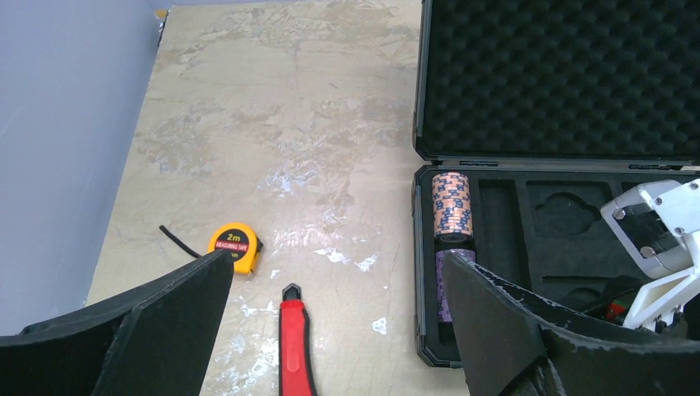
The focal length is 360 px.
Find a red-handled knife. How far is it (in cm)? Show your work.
Position in the image: (295, 346)
Opposite edges: (279, 340), (309, 339)
Apparent size = √((309 − 279)² + (340 − 339)²) = 30 px
Real size ≈ 3.0 cm
Distance = focal length × real size / apparent size = 360 × 3.0 / 30 = 36.0 cm
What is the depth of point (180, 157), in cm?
48.3
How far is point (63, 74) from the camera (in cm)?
41.7
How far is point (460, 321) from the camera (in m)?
0.123
